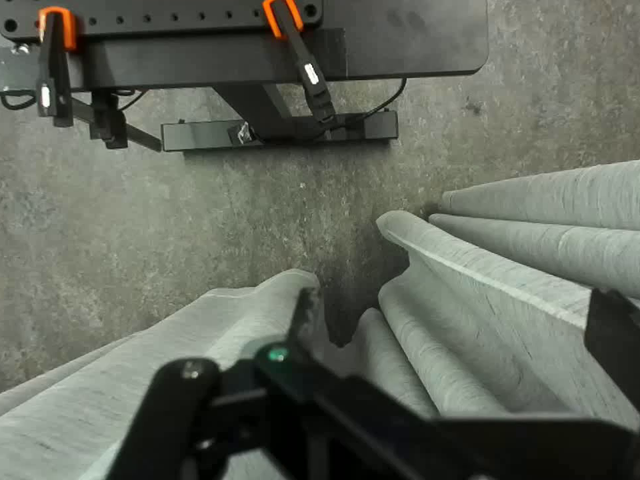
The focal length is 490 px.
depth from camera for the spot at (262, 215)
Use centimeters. Estimated at 138.8 cm.
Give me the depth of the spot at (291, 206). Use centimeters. About 138.1 cm.
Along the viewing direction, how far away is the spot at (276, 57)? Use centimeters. 47.4 cm, roughly.
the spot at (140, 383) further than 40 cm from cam yep
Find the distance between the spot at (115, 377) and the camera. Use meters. It's about 0.618 m away.
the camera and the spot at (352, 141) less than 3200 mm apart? yep
